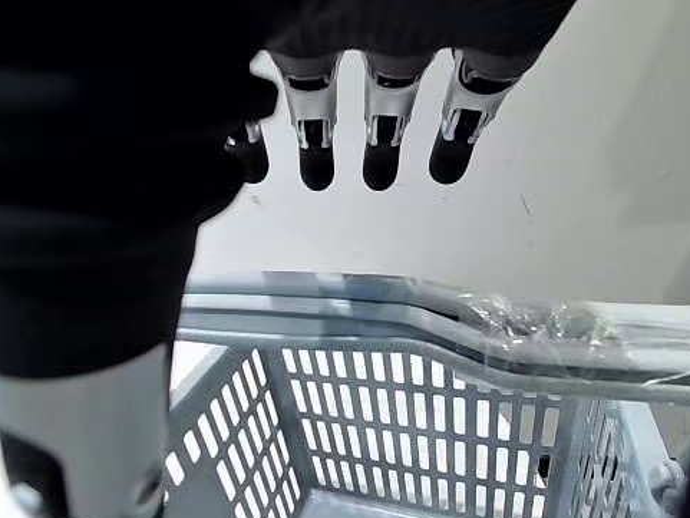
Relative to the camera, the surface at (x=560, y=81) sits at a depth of 48.5 cm.
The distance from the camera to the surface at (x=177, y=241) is 6.1 cm.
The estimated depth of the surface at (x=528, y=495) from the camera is 36.1 cm.
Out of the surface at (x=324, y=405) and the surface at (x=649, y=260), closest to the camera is the surface at (x=324, y=405).
